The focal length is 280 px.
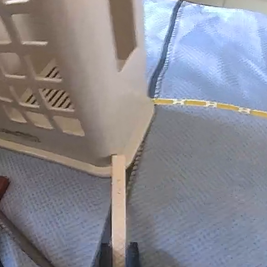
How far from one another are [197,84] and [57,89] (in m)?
0.109

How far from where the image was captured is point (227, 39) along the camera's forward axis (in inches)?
8.46

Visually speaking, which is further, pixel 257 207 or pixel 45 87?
pixel 257 207

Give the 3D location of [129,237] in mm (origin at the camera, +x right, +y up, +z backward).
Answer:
(-2, -49, -127)

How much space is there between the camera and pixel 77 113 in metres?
0.118

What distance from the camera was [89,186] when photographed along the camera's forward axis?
0.147 m

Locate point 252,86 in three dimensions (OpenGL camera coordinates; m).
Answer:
(0.082, 0.035, -0.182)

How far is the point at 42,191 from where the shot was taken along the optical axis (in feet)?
0.487

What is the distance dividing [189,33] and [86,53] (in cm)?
15.5

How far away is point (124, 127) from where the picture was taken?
0.143 meters

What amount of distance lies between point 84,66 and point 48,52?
1.4cm

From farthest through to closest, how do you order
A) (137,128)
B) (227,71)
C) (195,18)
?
(195,18) → (227,71) → (137,128)

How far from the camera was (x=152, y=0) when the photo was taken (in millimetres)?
262

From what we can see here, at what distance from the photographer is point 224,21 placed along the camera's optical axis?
231 millimetres

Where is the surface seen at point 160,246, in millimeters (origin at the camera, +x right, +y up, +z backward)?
(13, -52, -123)

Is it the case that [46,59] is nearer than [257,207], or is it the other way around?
[46,59]

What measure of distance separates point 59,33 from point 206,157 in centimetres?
10.1

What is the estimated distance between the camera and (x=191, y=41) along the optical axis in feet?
0.710

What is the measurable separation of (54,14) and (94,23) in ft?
0.052

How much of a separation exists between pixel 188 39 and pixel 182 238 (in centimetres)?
15.8

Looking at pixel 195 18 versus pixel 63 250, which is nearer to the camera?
pixel 63 250

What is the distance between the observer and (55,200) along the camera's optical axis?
5.66 inches

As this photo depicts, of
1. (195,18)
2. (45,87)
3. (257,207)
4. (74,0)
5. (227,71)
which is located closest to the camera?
(74,0)
